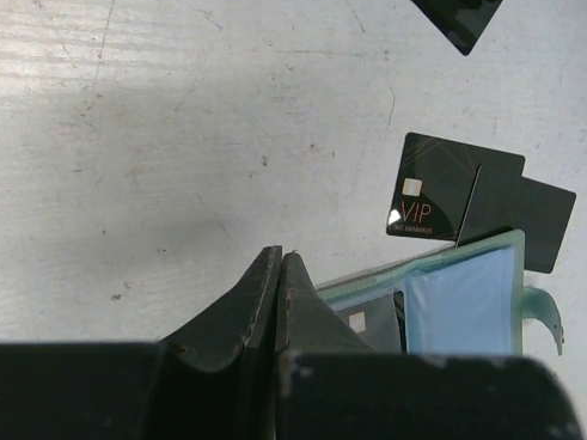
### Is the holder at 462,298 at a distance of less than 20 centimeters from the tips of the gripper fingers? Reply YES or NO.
YES

